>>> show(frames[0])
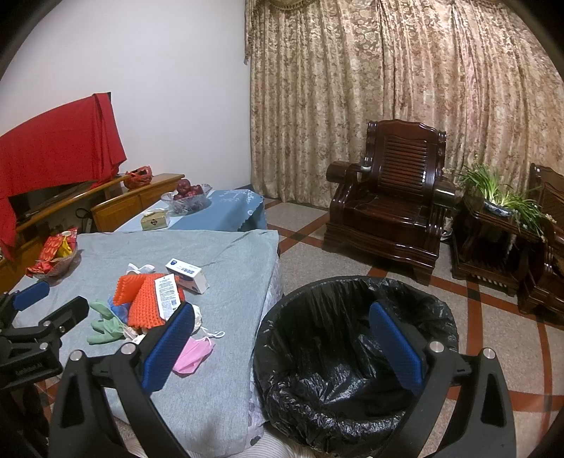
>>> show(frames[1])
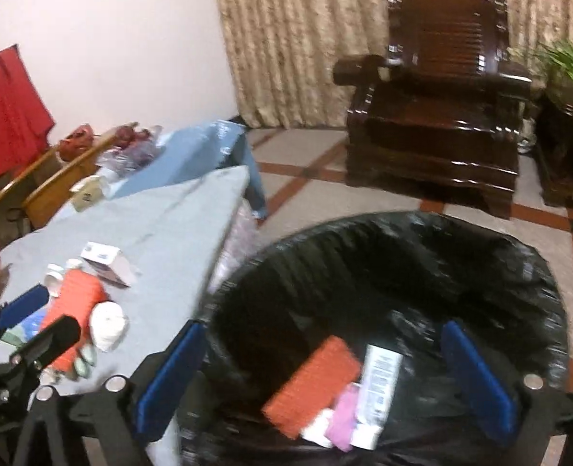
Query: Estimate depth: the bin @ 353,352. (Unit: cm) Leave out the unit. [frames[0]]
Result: 40.9
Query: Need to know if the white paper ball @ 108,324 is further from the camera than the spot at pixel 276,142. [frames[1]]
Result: No.
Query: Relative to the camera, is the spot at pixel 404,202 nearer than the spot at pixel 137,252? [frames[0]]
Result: No.
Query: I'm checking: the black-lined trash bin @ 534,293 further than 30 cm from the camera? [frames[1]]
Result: No.
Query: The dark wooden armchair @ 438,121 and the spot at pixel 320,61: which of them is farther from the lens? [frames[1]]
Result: spot at pixel 320,61
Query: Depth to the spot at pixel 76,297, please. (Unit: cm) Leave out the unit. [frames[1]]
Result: 32.2
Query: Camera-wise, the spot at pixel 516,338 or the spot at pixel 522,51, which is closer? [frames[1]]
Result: spot at pixel 516,338
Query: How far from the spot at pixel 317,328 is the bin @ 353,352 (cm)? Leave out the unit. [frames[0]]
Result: 10.1
